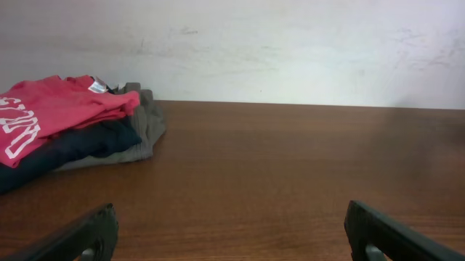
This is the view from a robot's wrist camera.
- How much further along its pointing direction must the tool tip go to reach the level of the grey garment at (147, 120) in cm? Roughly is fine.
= 34
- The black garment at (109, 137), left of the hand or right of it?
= left
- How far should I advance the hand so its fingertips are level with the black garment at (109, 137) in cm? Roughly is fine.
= 24
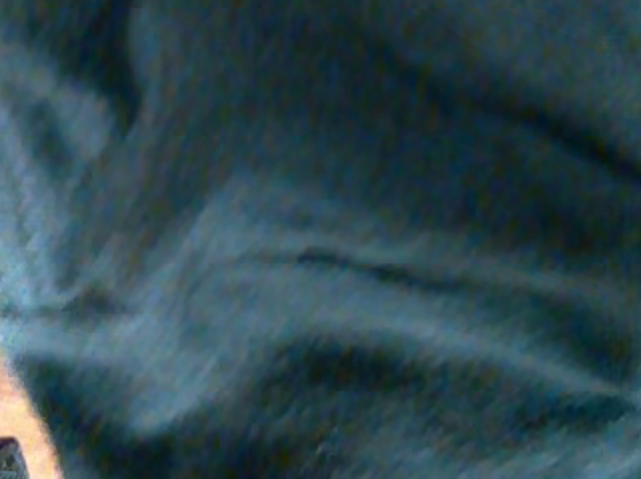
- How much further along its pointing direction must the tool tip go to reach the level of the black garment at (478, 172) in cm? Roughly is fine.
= 2
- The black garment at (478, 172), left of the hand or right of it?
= right
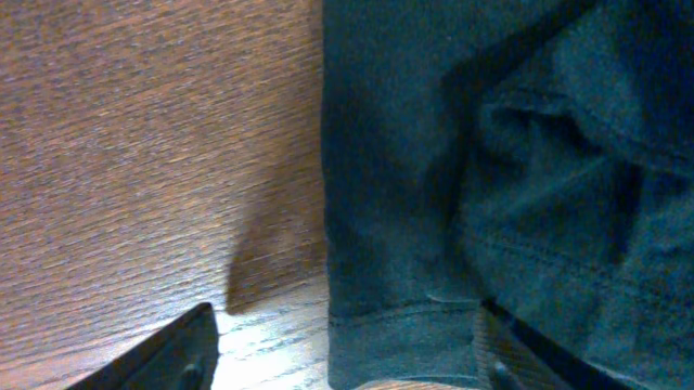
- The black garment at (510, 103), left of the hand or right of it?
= right
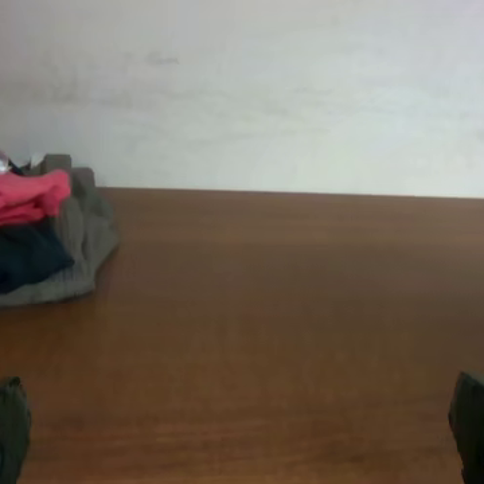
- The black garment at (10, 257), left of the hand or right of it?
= left
